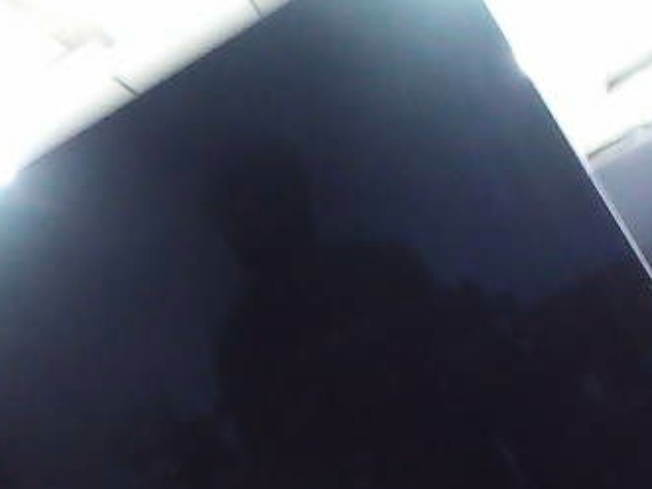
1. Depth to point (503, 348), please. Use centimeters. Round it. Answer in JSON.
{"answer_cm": 51}
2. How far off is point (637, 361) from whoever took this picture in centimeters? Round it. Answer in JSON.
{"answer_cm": 49}
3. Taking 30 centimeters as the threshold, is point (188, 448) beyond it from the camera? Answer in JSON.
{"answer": true}
